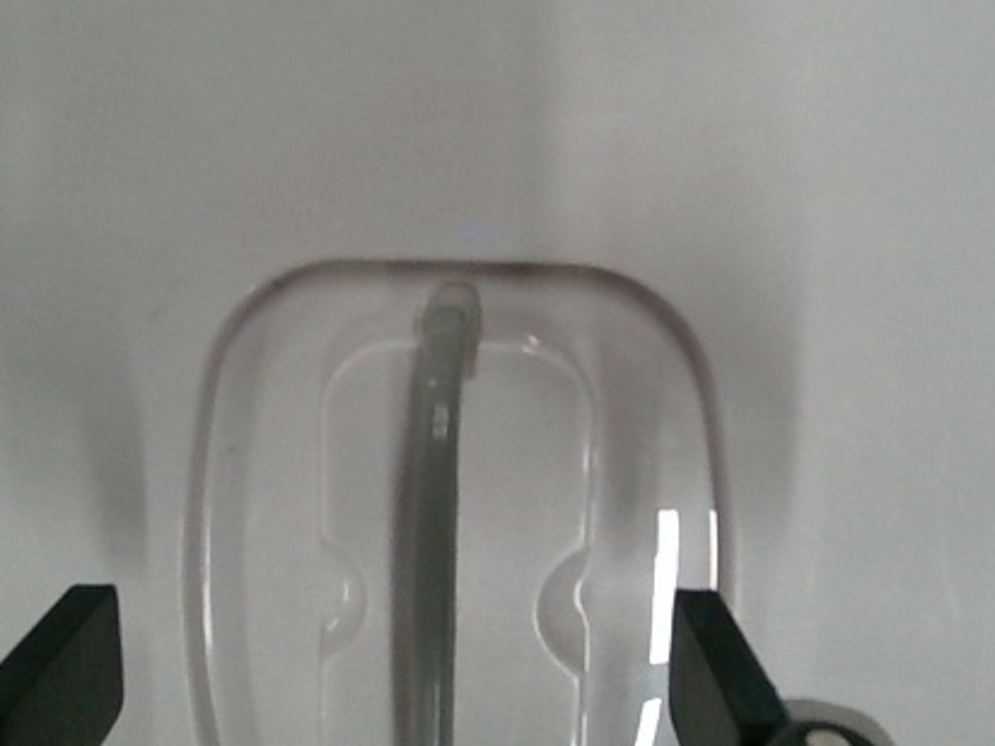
* **horizontal and vertical TCP correction for the grey handle at <431, 563>:** 0.6 centimeters right / 1.3 centimeters up
* **estimated depth of the grey handle at <431, 563>:** 16.6 centimeters
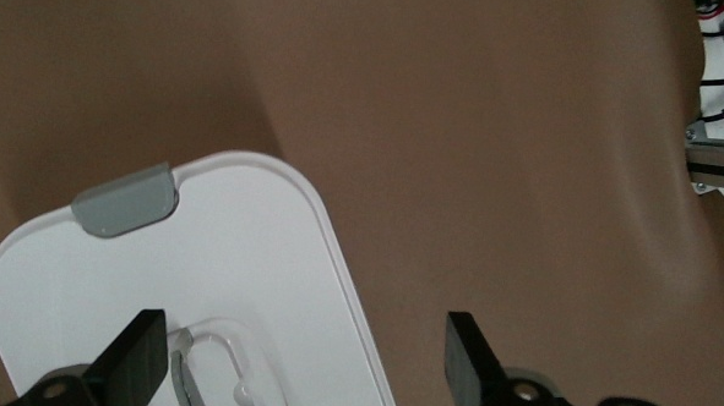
* **horizontal and vertical TCP correction for the handle at <192, 402>:** 8.7 centimeters left / 11.8 centimeters down
* **estimated depth of the handle at <192, 402>:** 32.1 centimeters
